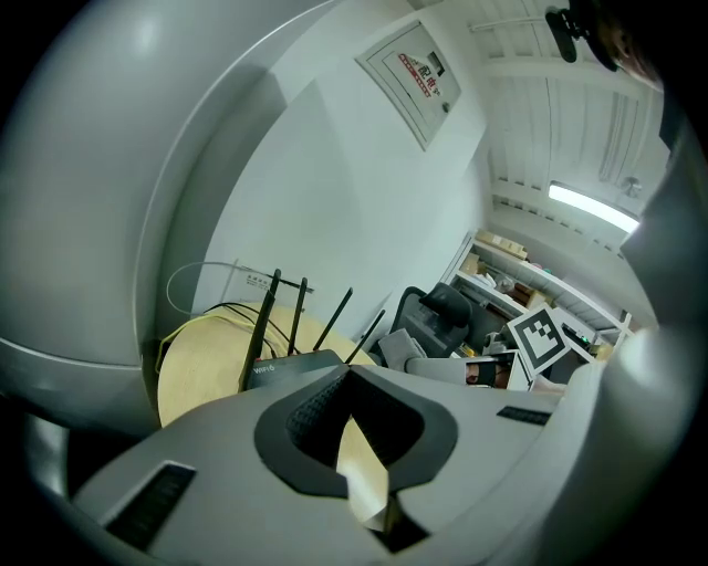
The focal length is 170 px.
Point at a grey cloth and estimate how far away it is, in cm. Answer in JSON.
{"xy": [396, 346], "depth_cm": 22.4}
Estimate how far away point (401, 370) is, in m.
0.200
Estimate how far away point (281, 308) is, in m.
0.566
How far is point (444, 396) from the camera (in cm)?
5.9
